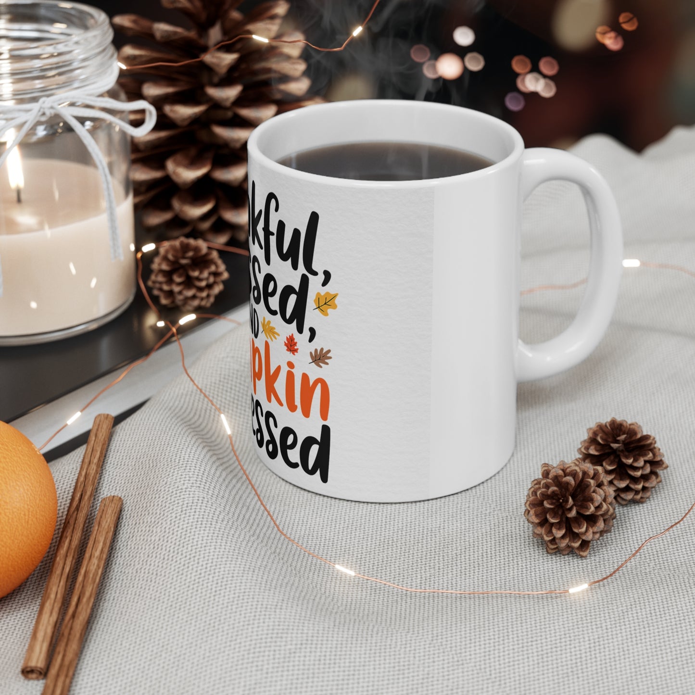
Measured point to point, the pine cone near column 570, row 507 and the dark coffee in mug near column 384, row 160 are 121 mm apart.
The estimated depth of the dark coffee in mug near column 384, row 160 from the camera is 399 mm.
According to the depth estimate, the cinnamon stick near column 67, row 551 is 358 mm from the camera.
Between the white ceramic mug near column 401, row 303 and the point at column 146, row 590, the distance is 105 mm.
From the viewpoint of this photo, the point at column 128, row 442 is 405 mm away.
